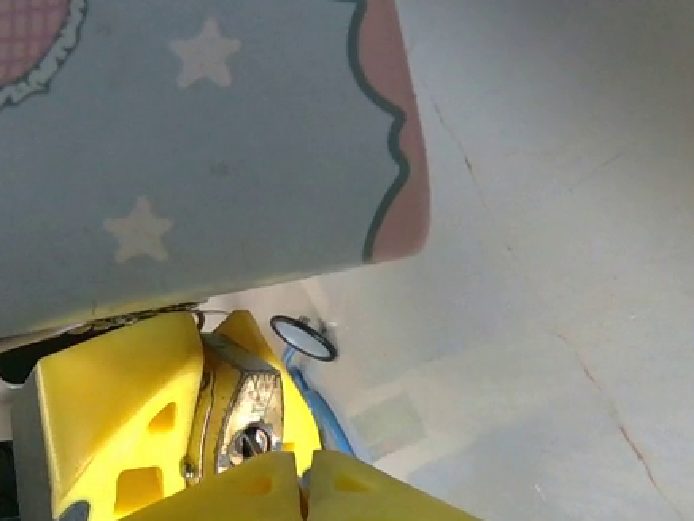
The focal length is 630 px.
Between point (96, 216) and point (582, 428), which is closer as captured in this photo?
point (96, 216)

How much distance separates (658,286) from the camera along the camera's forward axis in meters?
0.117

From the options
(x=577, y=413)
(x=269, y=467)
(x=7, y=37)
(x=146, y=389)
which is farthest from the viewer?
(x=577, y=413)

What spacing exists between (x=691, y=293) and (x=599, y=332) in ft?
0.097

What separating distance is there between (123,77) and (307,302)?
345 millimetres

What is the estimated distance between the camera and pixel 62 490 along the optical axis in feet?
0.347

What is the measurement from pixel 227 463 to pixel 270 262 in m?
0.056

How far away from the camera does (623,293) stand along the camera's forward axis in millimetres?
126

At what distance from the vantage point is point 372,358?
312mm

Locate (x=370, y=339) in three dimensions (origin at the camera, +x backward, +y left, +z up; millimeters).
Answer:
(-303, -11, -38)

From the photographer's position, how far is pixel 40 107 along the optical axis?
5.8 centimetres

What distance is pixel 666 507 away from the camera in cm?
14.0

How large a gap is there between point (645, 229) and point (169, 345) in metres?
0.088

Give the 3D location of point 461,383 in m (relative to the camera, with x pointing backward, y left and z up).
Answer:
(-0.218, -0.039, -0.042)

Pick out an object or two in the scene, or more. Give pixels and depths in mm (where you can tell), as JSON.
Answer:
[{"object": "small silver ring", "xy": [302, 337]}, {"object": "cartoon tin", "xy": [110, 88], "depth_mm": 59}]

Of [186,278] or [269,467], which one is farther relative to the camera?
[269,467]

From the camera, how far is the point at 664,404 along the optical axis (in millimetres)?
127

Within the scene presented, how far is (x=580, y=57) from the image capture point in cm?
11.2
